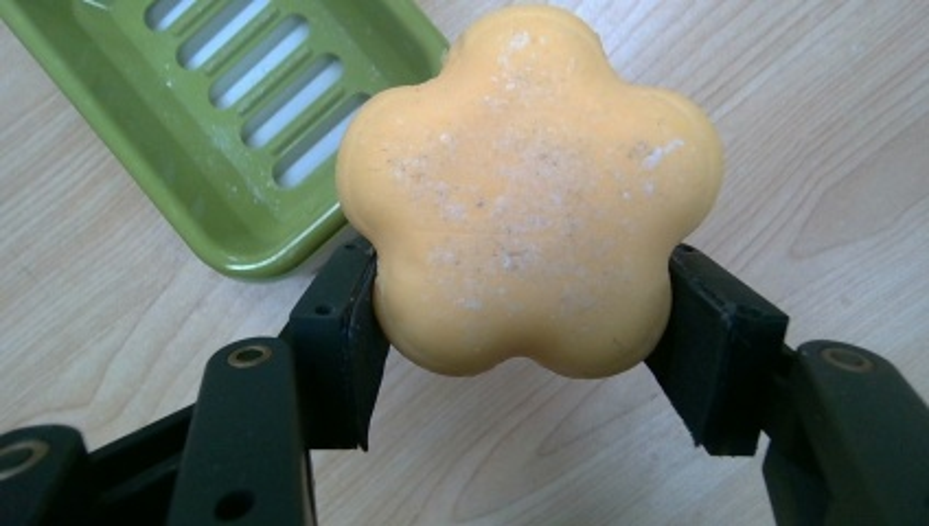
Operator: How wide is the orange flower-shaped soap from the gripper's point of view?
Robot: 5.9 centimetres
